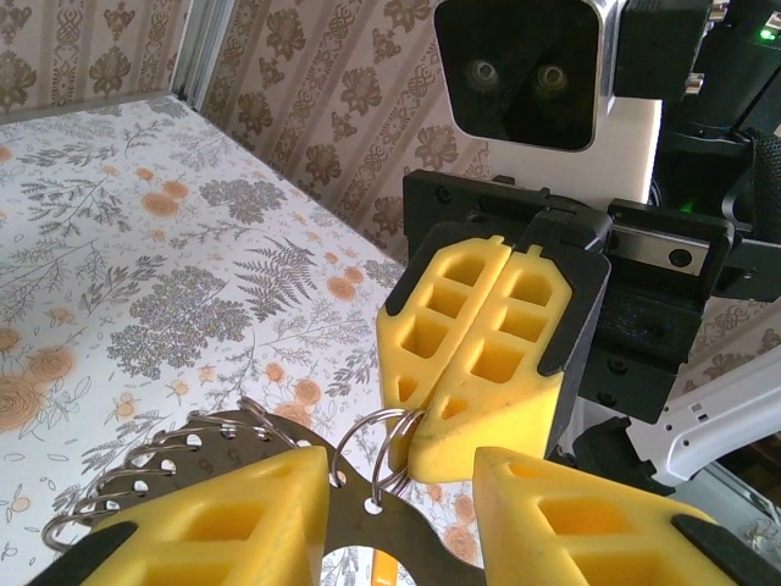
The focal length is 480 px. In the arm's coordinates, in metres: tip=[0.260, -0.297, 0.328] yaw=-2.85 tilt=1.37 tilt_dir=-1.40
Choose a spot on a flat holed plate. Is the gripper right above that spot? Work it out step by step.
Flat holed plate: pixel (366, 528)
Going straight down, the gripper lands at: (376, 495)
Gap right in the image ≈ 0.000 m
Gap up in the image ≈ -0.005 m
Image right, in the arm's axes = (cos(yaw), sin(yaw)) = (cos(-2.85), sin(-2.85)) = (-0.958, -0.287)
Image up, in the arm's axes = (-sin(yaw), cos(yaw)) = (0.287, -0.958)
Move = gap right × image right + gap up × image up = 0.000 × (-0.958, -0.287) + (-0.005) × (0.287, -0.958) = (-0.001, 0.005) m
Target = tip + move = (0.260, -0.297) + (-0.001, 0.005) = (0.259, -0.292) m
Distance to move = √((-0.001)² + 0.005²) = 0.005 m
Lined up (within 0.02 m)? 0.005 < 0.02, so yes
